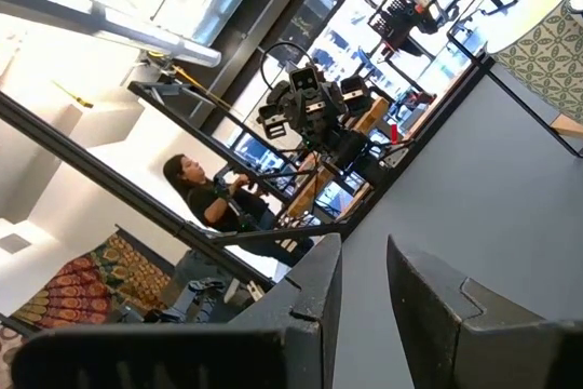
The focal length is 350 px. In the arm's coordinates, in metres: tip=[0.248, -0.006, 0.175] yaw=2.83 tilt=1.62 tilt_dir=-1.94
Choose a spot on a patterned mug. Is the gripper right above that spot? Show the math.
Patterned mug: pixel (540, 44)
Spot straight below the gripper: below the picture
Error right in the picture: about 0.145 m
Error up in the picture: about 0.158 m
Picture right, in the arm's axes = (cos(yaw), sin(yaw)) = (cos(2.83), sin(2.83)) = (-0.952, 0.307)
Picture up, in the arm's axes = (-sin(yaw), cos(yaw)) = (-0.307, -0.952)
Move = error right * picture right + error up * picture up = 0.145 * (-0.952, 0.307) + 0.158 * (-0.307, -0.952) = (-0.187, -0.106) m
Goal = tip + move = (0.248, -0.006) + (-0.187, -0.106) = (0.061, -0.112) m
Length of the move = sqrt((-0.187)^2 + (-0.106)^2) = 0.215 m
Lined up (within 0.02 m)? 0.215 >= 0.02, so no
